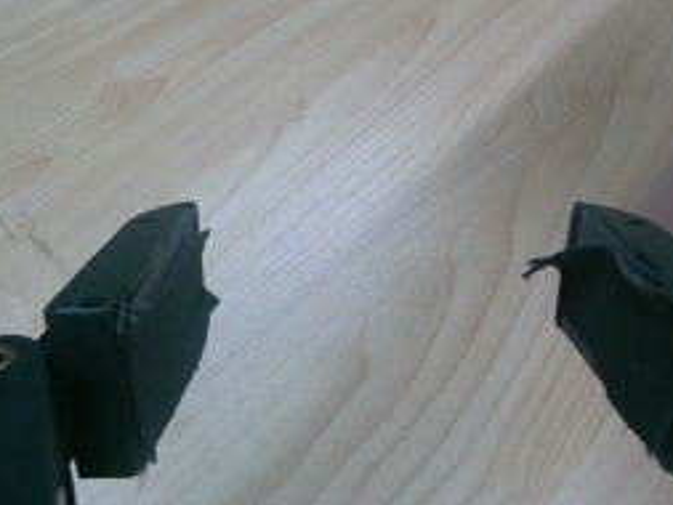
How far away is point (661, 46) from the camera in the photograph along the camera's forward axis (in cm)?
30.8

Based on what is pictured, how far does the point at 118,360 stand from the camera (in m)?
0.074

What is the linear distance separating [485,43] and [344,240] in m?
0.145

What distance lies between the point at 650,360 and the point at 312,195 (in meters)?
0.182

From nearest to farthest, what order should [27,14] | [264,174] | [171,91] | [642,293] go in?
[642,293] → [264,174] → [171,91] → [27,14]

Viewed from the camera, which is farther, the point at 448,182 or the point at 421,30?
the point at 421,30

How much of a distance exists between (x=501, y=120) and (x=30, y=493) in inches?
10.32

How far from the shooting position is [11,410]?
63 mm

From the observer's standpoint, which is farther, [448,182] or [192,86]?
[192,86]

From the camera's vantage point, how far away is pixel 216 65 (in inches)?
11.36

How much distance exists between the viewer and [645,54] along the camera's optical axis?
0.999 feet

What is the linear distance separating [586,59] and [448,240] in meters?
0.142

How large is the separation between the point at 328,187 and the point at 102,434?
18.5 centimetres

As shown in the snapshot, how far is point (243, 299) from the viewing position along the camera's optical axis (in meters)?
0.224

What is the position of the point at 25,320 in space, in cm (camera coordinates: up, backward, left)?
(-2.5, -21.5, 11.6)

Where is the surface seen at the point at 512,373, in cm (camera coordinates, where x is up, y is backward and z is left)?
(-4.5, -21.2, -6.5)

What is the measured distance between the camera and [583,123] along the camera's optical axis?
0.278m

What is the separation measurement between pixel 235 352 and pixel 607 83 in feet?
0.750

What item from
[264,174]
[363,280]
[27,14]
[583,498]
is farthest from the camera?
[27,14]

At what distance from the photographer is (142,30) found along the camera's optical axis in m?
0.299

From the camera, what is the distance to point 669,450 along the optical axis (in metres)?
0.077

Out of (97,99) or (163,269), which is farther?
(97,99)

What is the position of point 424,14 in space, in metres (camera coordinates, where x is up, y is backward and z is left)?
(0.130, -0.314, -0.048)
